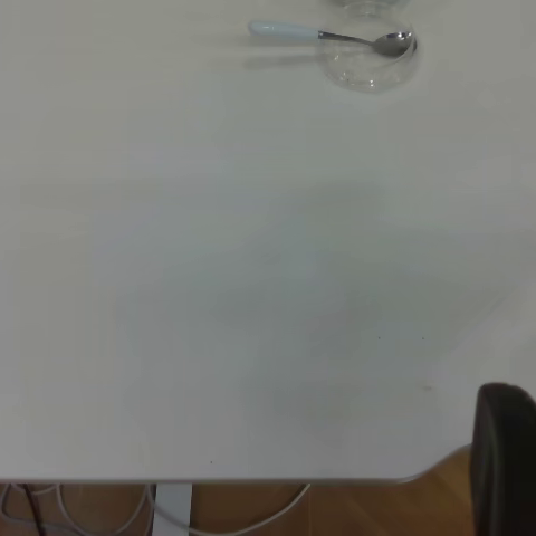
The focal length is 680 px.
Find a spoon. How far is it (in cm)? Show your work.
Position in the image: (393, 45)
Opposite edges: (252, 33), (409, 44)
Apparent size = sqrt((409 - 252)**2 + (44 - 33)**2) = 157 px
Actual size ~ 14.1 cm
Depth = focal length * actual size / apparent size = 680 * 14.1 / 157 = 61.1 cm
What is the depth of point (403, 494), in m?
1.368
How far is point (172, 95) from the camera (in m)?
0.585
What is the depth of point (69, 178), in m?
0.548
